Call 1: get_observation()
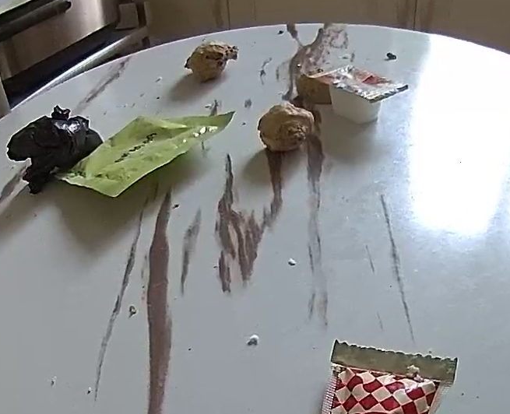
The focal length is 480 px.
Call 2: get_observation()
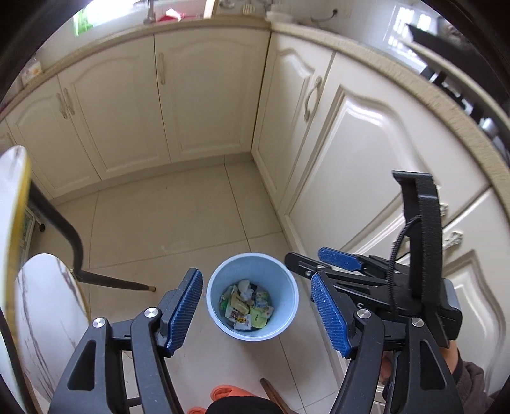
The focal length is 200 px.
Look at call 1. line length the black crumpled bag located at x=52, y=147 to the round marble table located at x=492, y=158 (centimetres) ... 26
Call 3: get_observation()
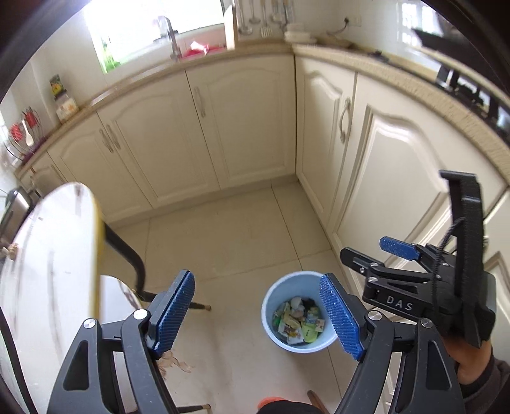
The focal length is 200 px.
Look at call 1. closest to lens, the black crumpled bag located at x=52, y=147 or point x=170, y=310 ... point x=170, y=310
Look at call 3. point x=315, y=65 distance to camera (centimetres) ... 47
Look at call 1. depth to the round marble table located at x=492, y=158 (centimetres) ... 26
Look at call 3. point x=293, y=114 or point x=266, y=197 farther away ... point x=266, y=197
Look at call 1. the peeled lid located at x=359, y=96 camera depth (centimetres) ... 29
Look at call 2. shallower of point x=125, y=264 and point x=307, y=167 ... point x=307, y=167
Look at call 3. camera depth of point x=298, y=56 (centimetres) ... 55
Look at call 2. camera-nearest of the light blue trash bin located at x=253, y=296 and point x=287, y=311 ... point x=287, y=311
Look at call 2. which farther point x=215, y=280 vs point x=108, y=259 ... point x=108, y=259
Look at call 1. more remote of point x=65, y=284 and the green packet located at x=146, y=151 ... green packet located at x=146, y=151
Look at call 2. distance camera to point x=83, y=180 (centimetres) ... 78
